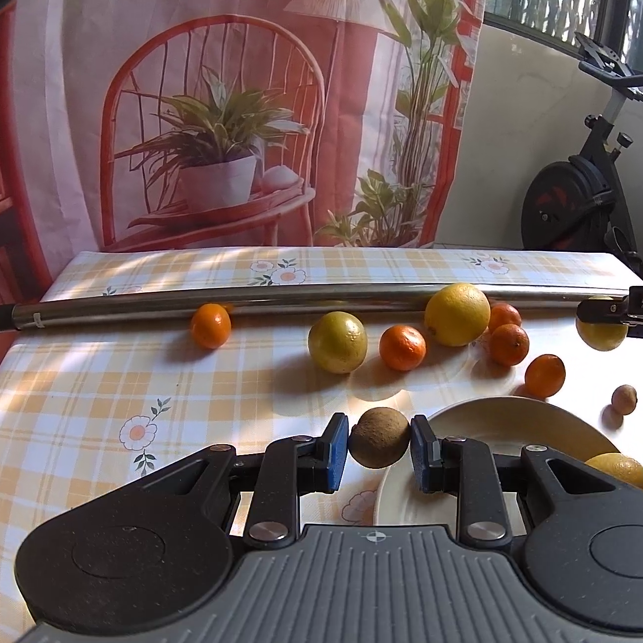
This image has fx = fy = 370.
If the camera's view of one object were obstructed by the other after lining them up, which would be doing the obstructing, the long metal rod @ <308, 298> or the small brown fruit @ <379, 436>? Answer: The small brown fruit
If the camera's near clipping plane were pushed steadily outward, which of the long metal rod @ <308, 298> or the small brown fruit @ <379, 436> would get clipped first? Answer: The small brown fruit
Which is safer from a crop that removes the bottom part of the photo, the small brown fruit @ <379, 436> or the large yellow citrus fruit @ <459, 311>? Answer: The large yellow citrus fruit
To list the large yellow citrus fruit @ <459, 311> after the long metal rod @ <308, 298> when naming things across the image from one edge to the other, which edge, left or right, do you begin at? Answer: Left
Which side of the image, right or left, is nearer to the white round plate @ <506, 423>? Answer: Right
